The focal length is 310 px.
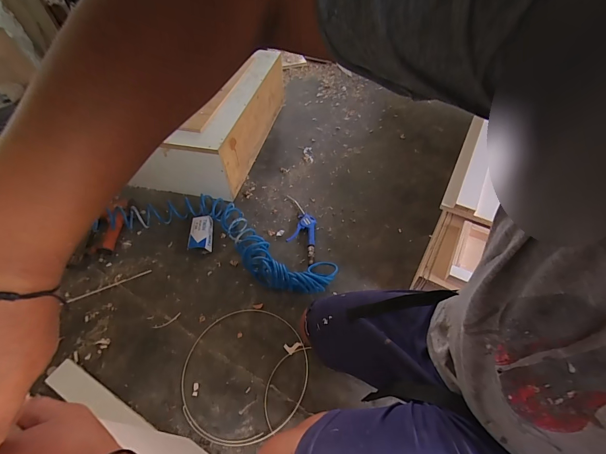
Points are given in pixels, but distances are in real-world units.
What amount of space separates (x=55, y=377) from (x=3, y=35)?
1.391 m

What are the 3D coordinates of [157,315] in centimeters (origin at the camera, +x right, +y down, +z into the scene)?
(-39.5, 24.0, 82.6)

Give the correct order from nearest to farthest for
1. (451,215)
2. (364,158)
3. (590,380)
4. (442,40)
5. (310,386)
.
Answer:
(442,40), (590,380), (310,386), (451,215), (364,158)

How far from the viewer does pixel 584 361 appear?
0.664 feet

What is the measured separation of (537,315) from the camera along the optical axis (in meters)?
0.215

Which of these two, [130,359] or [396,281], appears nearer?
[130,359]

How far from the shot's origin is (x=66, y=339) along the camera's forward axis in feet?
2.601

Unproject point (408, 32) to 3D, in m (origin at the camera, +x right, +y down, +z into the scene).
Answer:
(0.058, -0.108, 0.169)

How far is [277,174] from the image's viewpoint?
1.184 m

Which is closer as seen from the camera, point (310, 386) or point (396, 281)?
point (310, 386)

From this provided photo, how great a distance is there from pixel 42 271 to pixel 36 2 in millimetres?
1525

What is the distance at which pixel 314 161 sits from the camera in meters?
1.227

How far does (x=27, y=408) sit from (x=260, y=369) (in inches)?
22.32

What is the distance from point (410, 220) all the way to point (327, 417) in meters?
0.798

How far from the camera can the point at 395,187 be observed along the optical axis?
44.95 inches

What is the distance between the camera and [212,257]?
3.126 ft

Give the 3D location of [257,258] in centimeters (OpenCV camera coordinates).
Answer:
(-13.2, 9.2, 88.9)

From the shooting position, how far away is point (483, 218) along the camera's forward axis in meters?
0.752

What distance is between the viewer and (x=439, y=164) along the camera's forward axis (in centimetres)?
120.1

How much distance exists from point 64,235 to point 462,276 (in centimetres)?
70.3

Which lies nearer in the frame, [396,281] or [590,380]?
[590,380]

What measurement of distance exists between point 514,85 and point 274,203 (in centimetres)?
92.6

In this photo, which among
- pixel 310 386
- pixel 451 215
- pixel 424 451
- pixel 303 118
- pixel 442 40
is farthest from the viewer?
pixel 303 118
